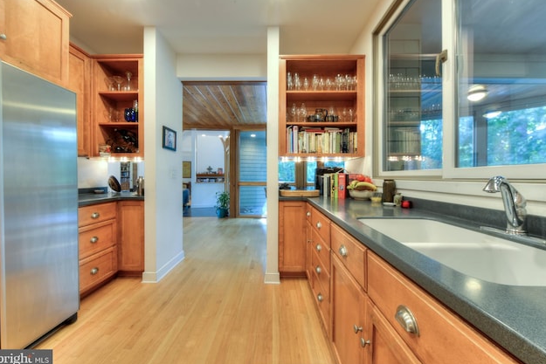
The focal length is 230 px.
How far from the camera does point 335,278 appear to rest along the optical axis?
4.23 ft

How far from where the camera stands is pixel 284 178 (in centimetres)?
584

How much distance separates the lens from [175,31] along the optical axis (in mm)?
2506

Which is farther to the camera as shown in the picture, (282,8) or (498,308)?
(282,8)

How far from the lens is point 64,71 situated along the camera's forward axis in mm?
1776

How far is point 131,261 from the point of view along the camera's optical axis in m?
2.46

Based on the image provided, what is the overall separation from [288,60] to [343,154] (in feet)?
3.84

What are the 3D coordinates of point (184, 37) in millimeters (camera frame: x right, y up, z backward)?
(-984, 1615, -2597)

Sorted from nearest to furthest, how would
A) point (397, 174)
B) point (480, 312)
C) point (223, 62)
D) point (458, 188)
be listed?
point (480, 312), point (458, 188), point (397, 174), point (223, 62)

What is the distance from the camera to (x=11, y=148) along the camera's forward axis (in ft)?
4.10

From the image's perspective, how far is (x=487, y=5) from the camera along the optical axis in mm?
1254

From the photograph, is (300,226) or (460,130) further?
(300,226)

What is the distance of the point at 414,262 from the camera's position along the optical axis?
58 centimetres

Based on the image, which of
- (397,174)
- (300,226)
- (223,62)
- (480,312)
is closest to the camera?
(480,312)

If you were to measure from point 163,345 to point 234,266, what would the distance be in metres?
1.35

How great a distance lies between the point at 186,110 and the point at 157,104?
2.70 m

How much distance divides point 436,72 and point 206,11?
205cm

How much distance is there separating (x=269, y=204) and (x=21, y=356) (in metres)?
1.91

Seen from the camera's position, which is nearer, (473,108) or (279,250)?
(473,108)

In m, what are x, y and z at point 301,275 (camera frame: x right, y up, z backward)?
(0.31, -1.00, -2.48)

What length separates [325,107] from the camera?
2.80m

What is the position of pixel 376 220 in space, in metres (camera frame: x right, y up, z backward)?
(0.57, -0.21, -1.29)

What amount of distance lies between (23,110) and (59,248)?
0.88 meters
